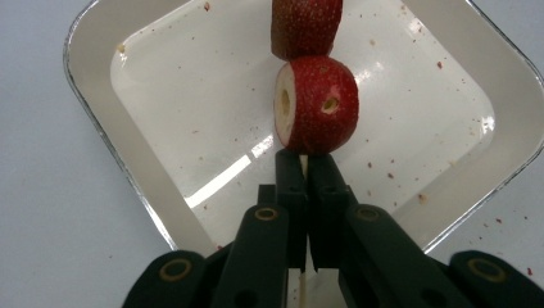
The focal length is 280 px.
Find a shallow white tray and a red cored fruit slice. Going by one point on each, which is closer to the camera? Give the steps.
Shallow white tray: at (172, 66), depth ≈ 12.2 cm
Red cored fruit slice: at (316, 99), depth ≈ 8.2 cm
Compare the depths: 8.2 < 12.2
Closer: red cored fruit slice
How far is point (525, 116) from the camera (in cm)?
11.2
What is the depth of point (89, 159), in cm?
11.6
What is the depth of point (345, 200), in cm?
7.7
